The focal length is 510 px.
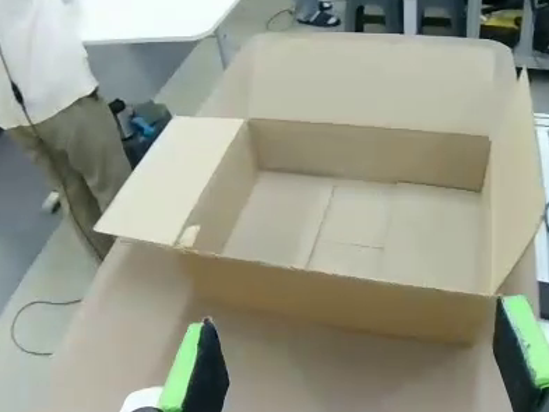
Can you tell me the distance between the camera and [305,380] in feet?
1.818

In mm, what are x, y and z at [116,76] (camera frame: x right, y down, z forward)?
(-932, -745, 2799)

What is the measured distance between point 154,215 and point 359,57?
588 mm

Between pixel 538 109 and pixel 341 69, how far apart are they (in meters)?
1.612

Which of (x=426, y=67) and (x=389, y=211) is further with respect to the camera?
(x=426, y=67)

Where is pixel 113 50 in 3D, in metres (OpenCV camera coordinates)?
(-1.045, -0.979, 3.041)

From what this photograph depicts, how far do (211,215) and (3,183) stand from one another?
2153 millimetres

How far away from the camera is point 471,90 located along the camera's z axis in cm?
87.1

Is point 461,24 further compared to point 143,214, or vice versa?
point 461,24

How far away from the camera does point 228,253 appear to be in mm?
701

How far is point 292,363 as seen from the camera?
571 mm

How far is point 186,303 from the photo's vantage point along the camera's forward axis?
652 mm

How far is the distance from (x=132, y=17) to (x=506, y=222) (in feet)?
4.066

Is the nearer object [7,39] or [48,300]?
[7,39]

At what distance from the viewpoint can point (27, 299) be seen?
5.981 feet

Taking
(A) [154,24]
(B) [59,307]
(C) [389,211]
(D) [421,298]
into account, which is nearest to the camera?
(D) [421,298]

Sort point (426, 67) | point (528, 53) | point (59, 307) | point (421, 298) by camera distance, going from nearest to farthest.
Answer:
point (421, 298) → point (426, 67) → point (59, 307) → point (528, 53)

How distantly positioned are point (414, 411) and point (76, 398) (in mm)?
404

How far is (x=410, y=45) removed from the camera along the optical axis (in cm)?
100.7

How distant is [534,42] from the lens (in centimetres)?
227.7

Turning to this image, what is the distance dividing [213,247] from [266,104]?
0.357m

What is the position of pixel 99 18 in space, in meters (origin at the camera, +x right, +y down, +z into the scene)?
(-0.539, -0.559, 1.406)

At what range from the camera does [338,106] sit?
893mm
